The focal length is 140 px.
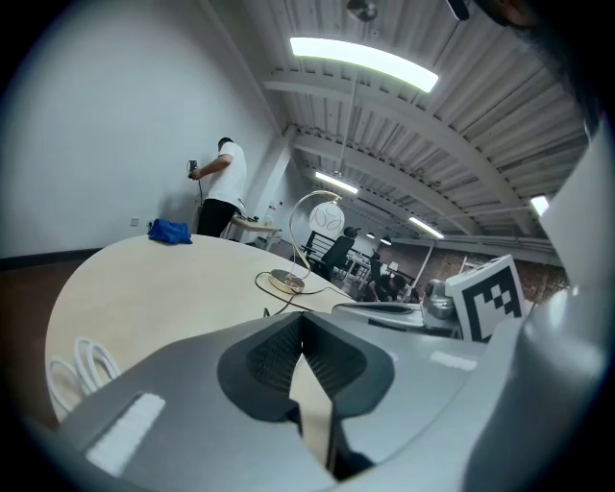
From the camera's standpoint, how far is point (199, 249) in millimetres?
466

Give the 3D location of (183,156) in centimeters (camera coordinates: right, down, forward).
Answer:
(-119.6, -86.4, 103.3)

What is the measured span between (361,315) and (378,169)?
317.8cm

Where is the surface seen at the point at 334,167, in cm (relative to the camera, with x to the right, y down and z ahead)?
(77.0, -203.1, 353.7)

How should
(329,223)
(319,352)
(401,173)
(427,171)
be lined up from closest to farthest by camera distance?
(319,352)
(329,223)
(427,171)
(401,173)

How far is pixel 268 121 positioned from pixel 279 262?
2.449 metres

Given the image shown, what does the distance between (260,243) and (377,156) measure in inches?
119.15

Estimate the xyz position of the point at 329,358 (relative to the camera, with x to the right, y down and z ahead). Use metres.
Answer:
(0.015, 0.071, 0.076)

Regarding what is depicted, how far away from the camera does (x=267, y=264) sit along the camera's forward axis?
654mm

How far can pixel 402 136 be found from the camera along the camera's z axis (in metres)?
1.644

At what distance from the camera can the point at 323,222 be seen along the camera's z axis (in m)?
0.462

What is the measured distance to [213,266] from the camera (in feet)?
1.359

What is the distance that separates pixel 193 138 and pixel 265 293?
1.677 m

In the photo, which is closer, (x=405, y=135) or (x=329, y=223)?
(x=329, y=223)

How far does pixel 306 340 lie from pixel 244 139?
239.4 cm

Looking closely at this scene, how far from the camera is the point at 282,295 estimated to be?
1.482ft

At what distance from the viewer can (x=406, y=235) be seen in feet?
15.587

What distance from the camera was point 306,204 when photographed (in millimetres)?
4718

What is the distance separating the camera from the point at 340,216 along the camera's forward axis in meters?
0.458

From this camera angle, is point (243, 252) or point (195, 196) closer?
point (243, 252)

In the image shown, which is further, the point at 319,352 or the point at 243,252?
the point at 243,252

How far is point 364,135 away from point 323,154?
914 mm

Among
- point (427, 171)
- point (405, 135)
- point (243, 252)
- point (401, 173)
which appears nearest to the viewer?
point (243, 252)
